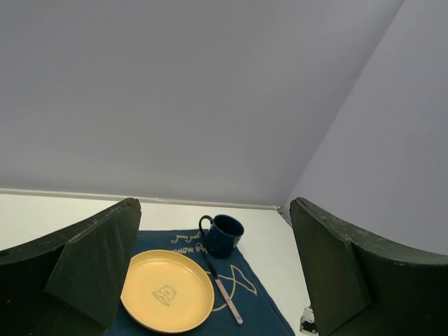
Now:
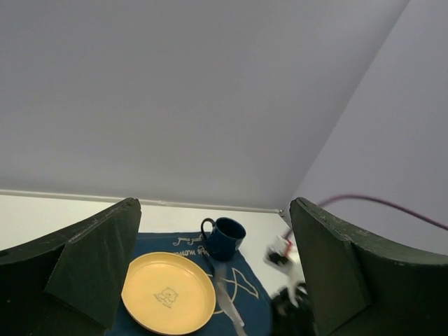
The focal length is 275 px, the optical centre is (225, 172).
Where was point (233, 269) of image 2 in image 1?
[231, 266]
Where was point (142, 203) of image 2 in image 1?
[140, 201]
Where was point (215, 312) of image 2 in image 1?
[213, 309]
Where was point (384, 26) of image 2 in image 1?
[382, 22]
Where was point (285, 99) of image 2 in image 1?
[283, 95]
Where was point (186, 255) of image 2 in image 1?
[184, 253]
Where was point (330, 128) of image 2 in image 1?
[327, 124]
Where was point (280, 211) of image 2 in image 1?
[278, 208]
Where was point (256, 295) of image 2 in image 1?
[254, 292]
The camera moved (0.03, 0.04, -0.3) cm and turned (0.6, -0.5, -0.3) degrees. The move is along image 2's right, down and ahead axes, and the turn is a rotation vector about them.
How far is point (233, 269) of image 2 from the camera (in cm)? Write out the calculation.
Match in image 1: (231, 266)
Lens distortion: small
Corrected for the turn = (231, 266) rotated by (-0.6, 0.5, 0.3) degrees = (233, 269)
Shift in x = 233 - 233 = 0 px, too small to triangulate
Estimated depth ≈ 71.7 cm
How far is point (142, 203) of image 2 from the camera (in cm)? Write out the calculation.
Match in image 1: (140, 201)
Lens distortion: small
Corrected for the turn = (140, 201) rotated by (-0.6, 0.5, 0.3) degrees = (142, 203)
Shift in x = 142 - 142 = 0 px, too small to triangulate
Estimated depth ≈ 81.8 cm
